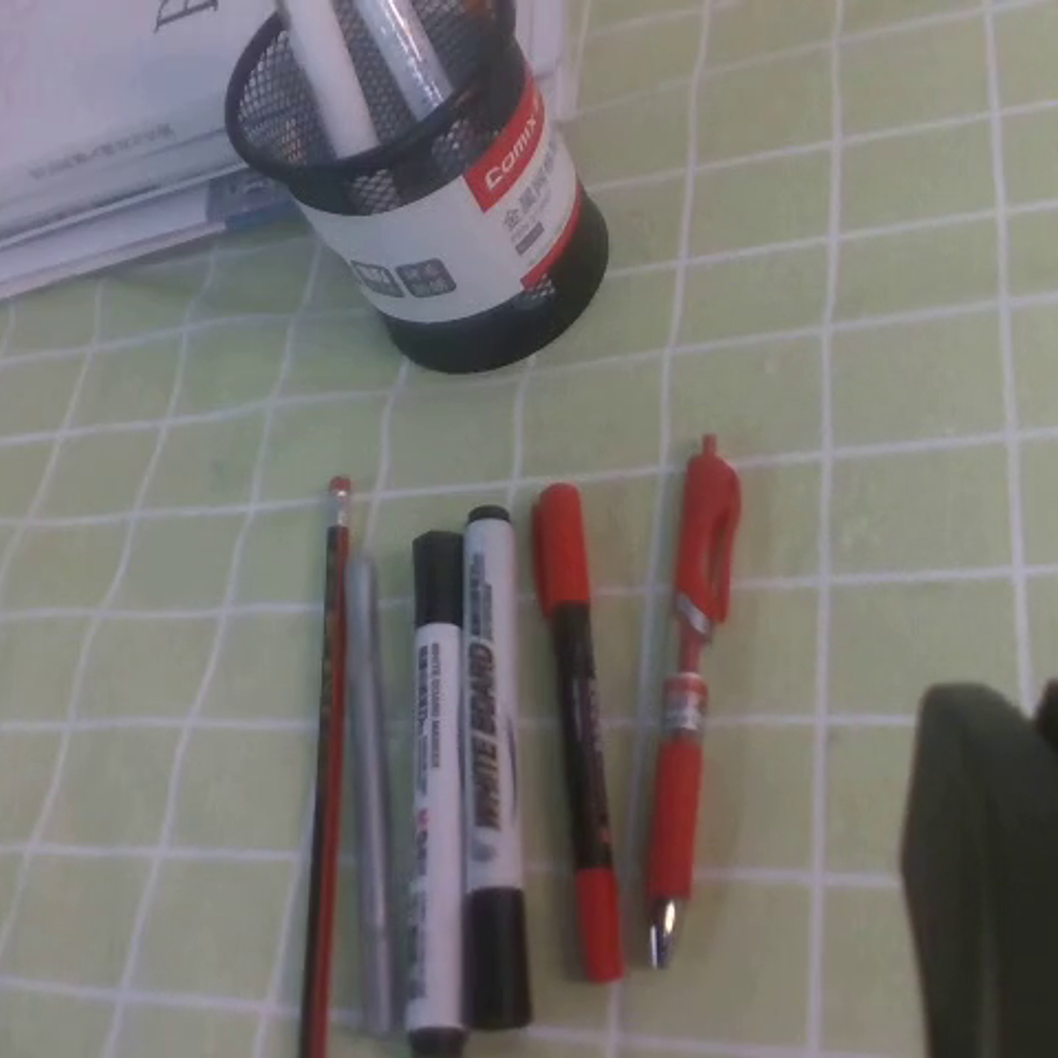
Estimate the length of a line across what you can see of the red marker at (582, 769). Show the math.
Actual size ≈ 13.9 cm
Edges: (553, 488), (604, 981)
Apparent size = √((604 - 553)² + (981 - 488)²) = 496 px
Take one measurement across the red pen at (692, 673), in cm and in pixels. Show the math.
Actual size ≈ 13.9 cm
Edges: (661, 967), (716, 456)
Apparent size = √((716 - 661)² + (967 - 456)²) = 514 px
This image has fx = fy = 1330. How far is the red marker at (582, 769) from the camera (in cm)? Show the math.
Distance from the camera = focal length · actual size / apparent size = 1330 · 13.9 / 496 = 37.3 cm
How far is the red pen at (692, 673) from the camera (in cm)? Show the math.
Distance from the camera = focal length · actual size / apparent size = 1330 · 13.9 / 514 = 36.0 cm
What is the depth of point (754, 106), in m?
0.451
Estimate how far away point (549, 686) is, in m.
0.367
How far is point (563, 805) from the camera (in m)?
0.092
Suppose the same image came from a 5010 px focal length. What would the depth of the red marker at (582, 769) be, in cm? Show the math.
Distance from the camera = focal length · actual size / apparent size = 5010 · 13.9 / 496 = 140.4 cm
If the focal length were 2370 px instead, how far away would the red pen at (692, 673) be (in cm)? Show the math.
Distance from the camera = focal length · actual size / apparent size = 2370 · 13.9 / 514 = 64.1 cm
